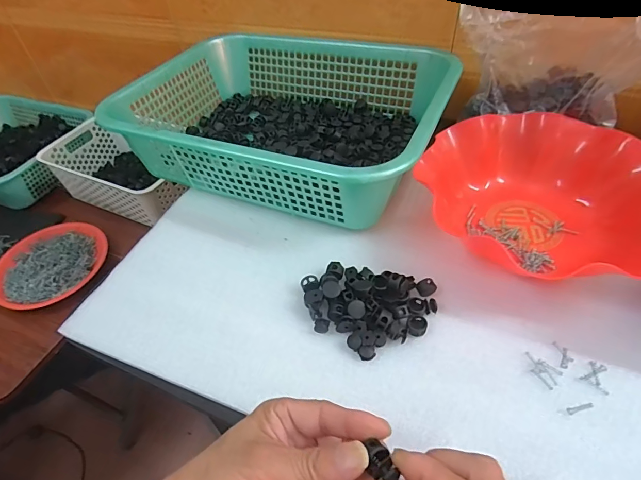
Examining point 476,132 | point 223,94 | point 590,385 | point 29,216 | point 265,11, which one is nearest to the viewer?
point 590,385

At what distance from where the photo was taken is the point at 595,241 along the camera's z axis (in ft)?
1.308

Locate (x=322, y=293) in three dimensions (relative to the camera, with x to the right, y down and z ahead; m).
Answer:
(0.001, 0.049, 0.362)

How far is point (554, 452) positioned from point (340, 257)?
0.229 m

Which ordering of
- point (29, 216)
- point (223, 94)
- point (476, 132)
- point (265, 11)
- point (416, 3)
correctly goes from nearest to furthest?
point (476, 132) → point (416, 3) → point (265, 11) → point (223, 94) → point (29, 216)

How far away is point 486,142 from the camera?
1.512ft

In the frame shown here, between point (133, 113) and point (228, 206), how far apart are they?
0.188m

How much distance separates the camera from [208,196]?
0.489 metres

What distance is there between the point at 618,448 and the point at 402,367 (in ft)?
0.491

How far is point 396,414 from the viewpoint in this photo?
306 millimetres

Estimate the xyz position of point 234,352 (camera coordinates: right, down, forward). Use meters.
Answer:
(-0.076, 0.099, 0.349)

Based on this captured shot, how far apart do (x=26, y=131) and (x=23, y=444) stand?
75.9cm

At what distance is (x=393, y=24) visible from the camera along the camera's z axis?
0.538m

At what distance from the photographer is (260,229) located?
449 mm

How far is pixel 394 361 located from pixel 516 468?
0.350 feet

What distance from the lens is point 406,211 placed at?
0.461 metres

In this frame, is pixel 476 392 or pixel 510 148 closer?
pixel 476 392

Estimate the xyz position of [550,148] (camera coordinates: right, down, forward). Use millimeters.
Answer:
(254, -102, 455)

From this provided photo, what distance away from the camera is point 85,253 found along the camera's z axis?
0.717 metres

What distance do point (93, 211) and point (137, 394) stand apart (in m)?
0.440

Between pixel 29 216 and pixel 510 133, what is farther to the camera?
pixel 29 216

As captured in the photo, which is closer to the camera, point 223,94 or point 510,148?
point 510,148

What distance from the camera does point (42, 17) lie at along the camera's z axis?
2.970ft
